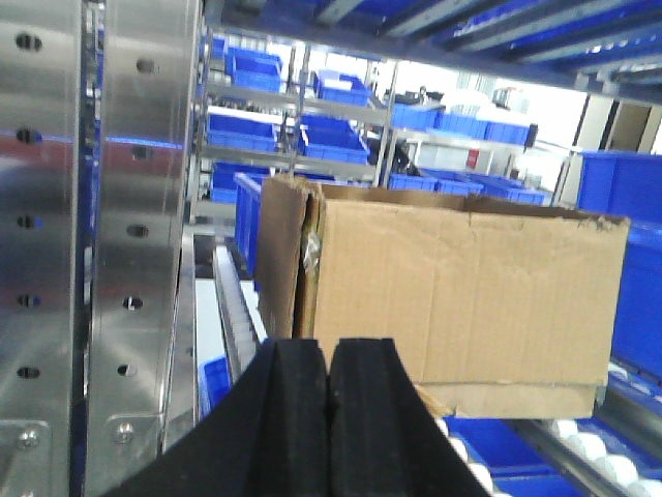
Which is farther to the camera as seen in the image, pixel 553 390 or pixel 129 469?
pixel 553 390

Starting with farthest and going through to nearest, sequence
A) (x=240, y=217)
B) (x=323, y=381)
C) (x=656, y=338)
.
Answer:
(x=240, y=217) > (x=656, y=338) > (x=323, y=381)

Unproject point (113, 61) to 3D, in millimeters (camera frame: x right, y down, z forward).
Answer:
(-110, -88, 274)

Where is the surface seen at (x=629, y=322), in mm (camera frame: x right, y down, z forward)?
(375, 116, 621)

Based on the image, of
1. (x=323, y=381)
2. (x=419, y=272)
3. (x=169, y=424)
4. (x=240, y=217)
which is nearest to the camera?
(x=323, y=381)

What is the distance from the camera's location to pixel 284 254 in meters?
0.507

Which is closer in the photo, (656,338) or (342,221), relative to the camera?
(342,221)

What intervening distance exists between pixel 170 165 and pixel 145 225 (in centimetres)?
4.1

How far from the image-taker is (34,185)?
0.275m

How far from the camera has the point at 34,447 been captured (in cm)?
32.5

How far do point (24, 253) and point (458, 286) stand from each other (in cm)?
34.3

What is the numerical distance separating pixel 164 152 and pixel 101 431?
0.192m

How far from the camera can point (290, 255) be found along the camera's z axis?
481 millimetres

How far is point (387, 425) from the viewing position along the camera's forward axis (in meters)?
0.084

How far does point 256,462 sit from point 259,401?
0.016 m

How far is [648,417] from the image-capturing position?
515 millimetres

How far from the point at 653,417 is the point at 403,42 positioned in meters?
0.721

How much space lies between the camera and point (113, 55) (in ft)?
0.898

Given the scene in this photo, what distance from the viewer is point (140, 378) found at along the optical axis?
1.120 ft

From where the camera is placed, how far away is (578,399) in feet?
1.741

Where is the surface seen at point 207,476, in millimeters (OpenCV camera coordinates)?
(-15, 33, 69)

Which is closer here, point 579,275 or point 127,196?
point 127,196

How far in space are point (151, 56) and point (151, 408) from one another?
23.0 centimetres
